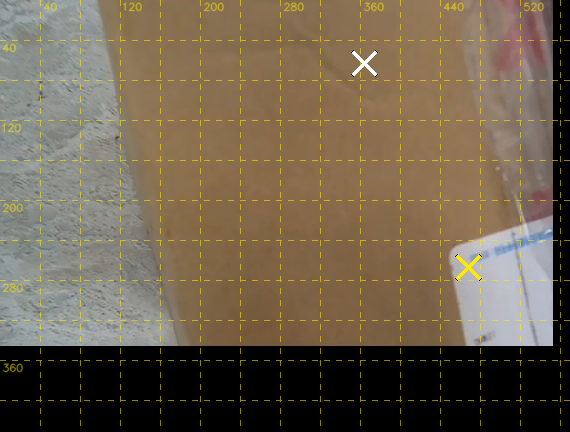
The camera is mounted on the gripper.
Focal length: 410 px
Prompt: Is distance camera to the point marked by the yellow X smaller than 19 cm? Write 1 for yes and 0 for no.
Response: 1

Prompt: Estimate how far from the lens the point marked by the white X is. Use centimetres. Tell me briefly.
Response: 9.2 cm.

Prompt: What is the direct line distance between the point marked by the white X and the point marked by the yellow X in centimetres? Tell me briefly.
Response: Around 4.8 cm.

